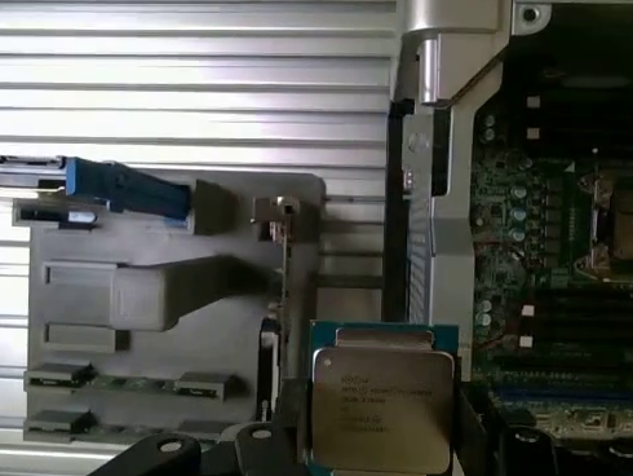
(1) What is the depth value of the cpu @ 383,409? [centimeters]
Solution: 14.0 cm
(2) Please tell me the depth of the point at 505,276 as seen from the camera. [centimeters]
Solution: 34.1 cm
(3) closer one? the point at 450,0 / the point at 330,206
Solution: the point at 450,0
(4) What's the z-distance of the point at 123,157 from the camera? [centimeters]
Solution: 39.1 cm
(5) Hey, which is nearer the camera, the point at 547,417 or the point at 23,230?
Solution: the point at 547,417
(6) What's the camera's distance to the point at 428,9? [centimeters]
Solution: 19.9 cm
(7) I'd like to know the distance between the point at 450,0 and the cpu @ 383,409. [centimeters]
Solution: 15.5 cm
